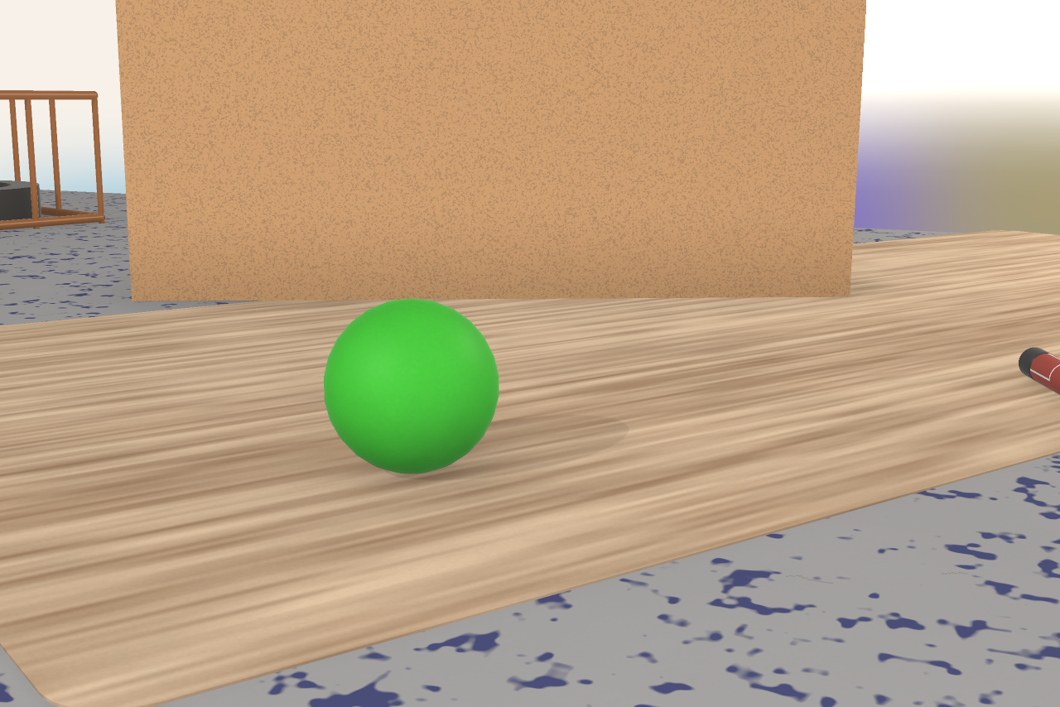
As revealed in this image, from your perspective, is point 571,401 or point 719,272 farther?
point 719,272

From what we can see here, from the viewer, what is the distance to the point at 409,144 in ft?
1.715

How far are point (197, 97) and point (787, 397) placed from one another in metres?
0.276

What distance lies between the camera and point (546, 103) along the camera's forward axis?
20.63 inches

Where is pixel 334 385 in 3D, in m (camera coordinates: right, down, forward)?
(-0.042, 0.007, 0.279)

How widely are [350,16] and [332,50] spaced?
0.015m

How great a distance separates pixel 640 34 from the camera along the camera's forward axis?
522 millimetres

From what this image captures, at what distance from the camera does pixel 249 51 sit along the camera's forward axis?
0.510 m

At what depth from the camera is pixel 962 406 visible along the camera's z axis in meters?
0.359

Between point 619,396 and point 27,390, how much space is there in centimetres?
16.9

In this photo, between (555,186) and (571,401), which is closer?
(571,401)

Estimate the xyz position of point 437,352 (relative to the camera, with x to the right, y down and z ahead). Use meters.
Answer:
(-0.020, 0.000, 0.274)

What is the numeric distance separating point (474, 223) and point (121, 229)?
1.149 feet

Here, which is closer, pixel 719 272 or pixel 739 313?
pixel 739 313

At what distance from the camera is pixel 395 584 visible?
22.7 cm

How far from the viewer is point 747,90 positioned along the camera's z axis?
0.530m

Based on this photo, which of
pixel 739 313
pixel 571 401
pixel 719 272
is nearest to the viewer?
pixel 571 401

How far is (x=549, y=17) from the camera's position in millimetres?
517

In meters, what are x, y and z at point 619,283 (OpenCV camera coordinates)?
(0.038, -0.029, 0.542)

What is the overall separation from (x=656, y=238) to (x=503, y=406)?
20.4 centimetres

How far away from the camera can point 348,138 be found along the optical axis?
52.0cm

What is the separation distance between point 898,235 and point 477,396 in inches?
22.67

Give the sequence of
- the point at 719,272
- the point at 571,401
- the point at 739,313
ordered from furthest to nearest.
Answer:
the point at 719,272
the point at 739,313
the point at 571,401
